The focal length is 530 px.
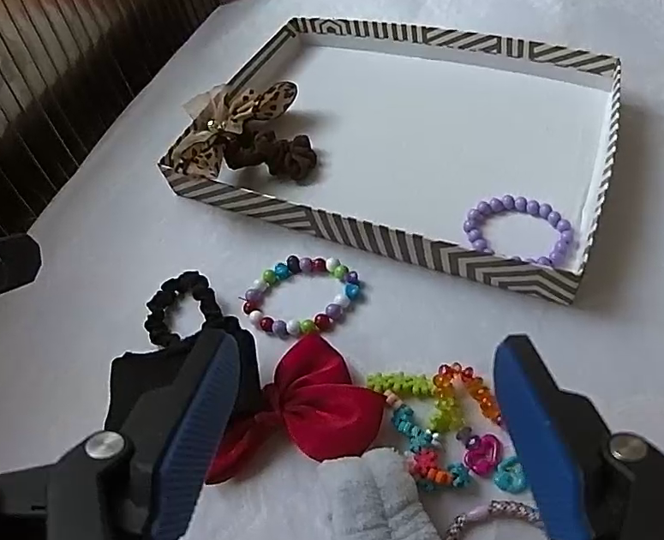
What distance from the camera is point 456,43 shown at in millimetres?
437

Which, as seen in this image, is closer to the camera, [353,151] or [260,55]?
[353,151]

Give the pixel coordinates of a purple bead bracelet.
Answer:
[517,227]

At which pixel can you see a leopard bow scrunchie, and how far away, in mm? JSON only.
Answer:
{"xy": [230, 127], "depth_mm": 416}

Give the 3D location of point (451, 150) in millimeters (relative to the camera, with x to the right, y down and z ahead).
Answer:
(93, -92, 394)

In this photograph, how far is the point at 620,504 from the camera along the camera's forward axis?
6.6cm

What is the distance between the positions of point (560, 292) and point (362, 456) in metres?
0.149

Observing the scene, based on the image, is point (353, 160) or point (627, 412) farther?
point (353, 160)

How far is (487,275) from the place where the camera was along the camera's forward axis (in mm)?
311

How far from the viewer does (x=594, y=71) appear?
38.6 centimetres

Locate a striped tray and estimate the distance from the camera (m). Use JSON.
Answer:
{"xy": [410, 252], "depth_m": 0.330}

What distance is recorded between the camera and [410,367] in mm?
300

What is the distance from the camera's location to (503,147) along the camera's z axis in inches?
15.12

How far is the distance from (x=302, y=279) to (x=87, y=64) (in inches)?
17.72

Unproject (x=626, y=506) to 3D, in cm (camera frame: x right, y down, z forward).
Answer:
(4.2, 3.6, 6.3)

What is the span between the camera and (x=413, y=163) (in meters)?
0.395

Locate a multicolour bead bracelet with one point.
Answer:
(303, 297)

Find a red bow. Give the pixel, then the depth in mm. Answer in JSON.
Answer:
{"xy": [320, 411], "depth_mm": 276}

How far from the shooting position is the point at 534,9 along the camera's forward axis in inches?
17.25

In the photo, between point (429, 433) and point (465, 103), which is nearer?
point (429, 433)

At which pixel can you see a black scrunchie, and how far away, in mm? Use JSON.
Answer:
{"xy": [182, 307], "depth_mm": 360}

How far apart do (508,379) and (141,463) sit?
75 mm

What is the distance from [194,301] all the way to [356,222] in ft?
0.421
